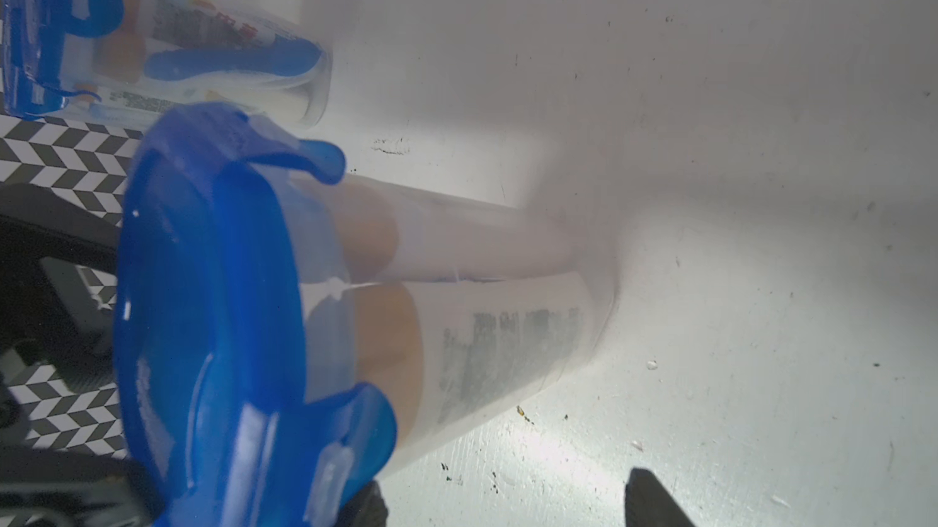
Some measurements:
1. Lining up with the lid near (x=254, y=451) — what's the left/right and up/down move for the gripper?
3.5 centimeters left, then 3.4 centimeters up
